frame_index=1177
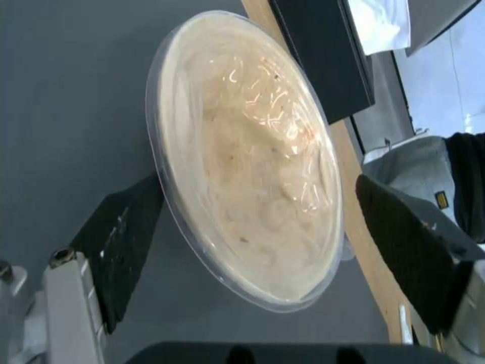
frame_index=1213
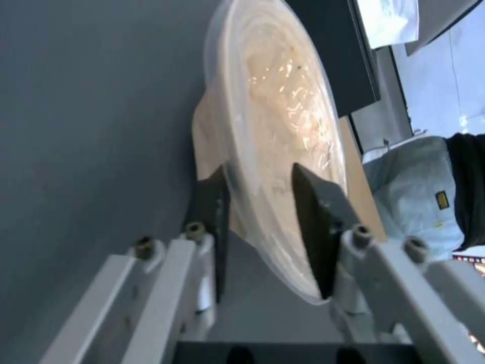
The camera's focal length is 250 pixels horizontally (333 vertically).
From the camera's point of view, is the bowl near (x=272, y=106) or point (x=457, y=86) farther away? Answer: Point (x=457, y=86)
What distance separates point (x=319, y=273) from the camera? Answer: Roughly 10.3 cm
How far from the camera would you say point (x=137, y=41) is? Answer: Roughly 16.3 cm
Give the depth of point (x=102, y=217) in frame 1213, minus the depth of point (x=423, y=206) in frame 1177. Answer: 3.8 cm
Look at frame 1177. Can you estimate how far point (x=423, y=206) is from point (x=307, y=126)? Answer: Roughly 14.1 cm
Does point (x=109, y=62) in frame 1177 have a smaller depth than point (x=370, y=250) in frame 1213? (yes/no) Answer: No
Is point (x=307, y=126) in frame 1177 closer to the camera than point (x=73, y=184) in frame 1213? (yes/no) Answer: No
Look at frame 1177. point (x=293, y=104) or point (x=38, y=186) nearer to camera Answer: Point (x=38, y=186)
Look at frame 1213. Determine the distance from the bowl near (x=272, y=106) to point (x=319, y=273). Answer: Roughly 10.6 cm
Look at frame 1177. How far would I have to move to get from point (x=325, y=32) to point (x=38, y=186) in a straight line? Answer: Roughly 37.1 cm
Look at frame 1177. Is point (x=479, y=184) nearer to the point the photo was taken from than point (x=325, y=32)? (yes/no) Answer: No
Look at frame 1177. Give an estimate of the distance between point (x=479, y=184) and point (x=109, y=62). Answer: Roughly 116.7 cm
